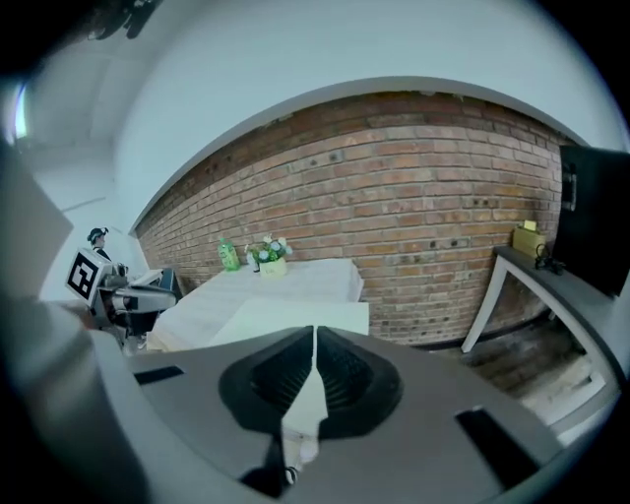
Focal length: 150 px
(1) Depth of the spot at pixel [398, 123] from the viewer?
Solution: 42.8 cm
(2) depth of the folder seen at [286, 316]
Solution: 31.2 cm
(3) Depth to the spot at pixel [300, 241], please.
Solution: 71.9 cm
